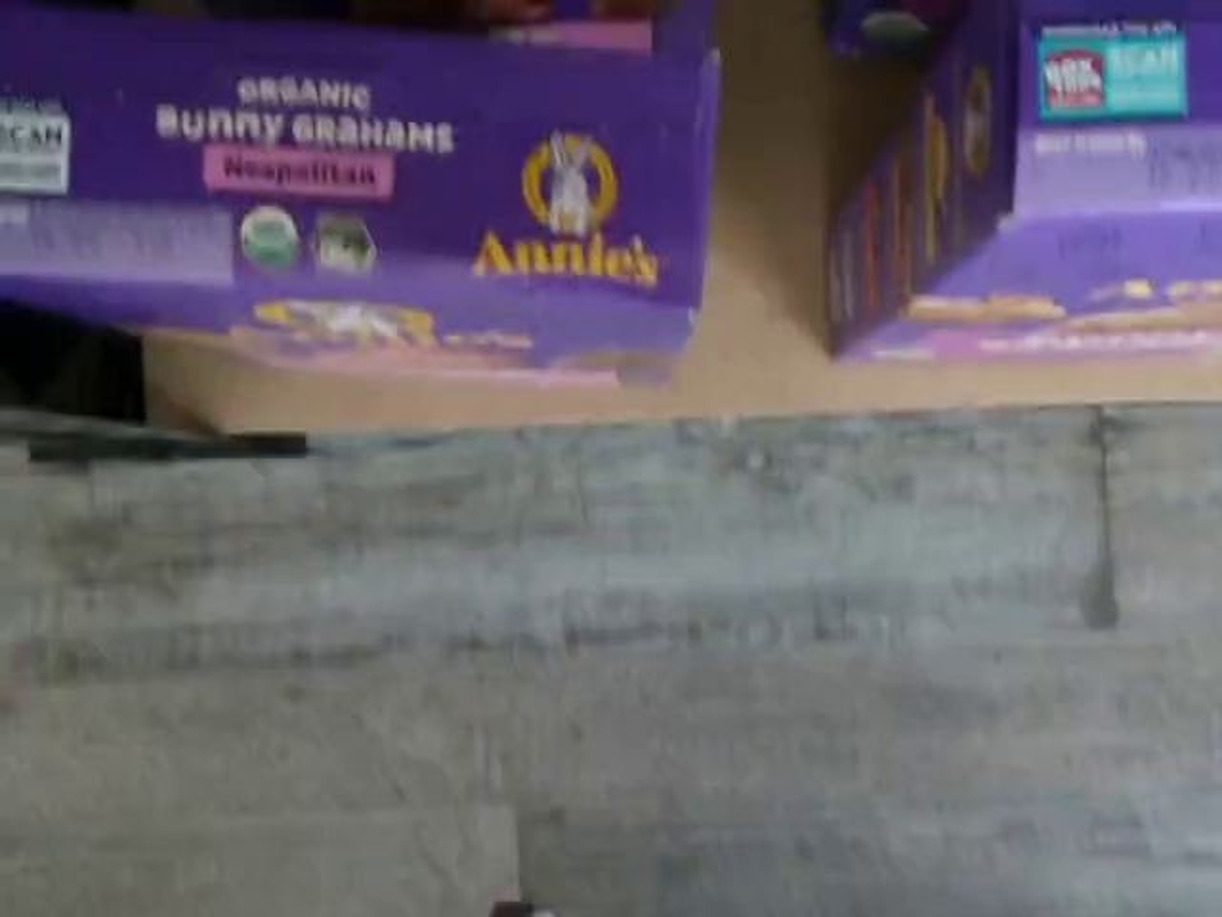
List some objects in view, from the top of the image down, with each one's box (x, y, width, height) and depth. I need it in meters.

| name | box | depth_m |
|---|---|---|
| purple cracker box | [0, 0, 720, 380] | 0.194 |
| purple cracker box | [827, 0, 395, 361] | 0.195 |
| brown cardboard box | [145, 0, 1077, 432] | 0.394 |

